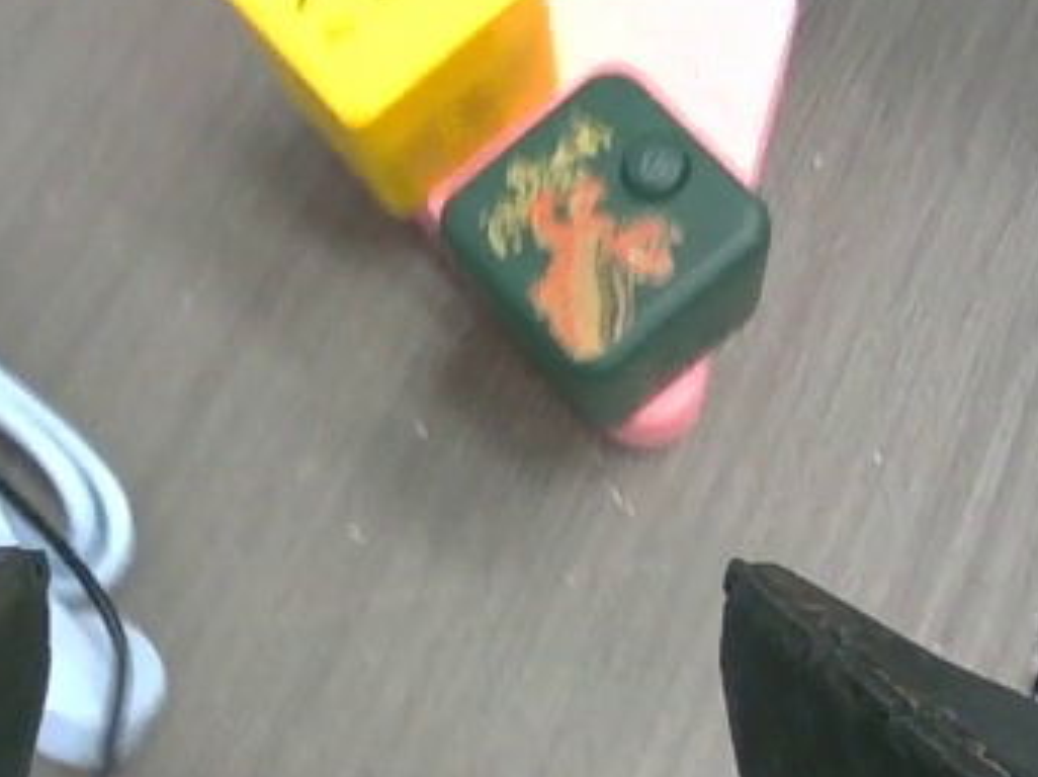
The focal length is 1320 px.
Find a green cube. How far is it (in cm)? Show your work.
Pixel: (605, 229)
Endpoints: (510, 333), (715, 158)
Apparent size = √((715 − 510)² + (333 − 158)²) = 270 px
Actual size ≈ 5.8 cm
Distance = focal length × actual size ÷ apparent size = 1320 × 5.8 ÷ 270 = 28.4 cm
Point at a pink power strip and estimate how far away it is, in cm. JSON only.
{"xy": [684, 22], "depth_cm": 35.3}
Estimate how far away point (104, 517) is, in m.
0.34
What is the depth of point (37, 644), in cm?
14.6
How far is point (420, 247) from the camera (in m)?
0.38
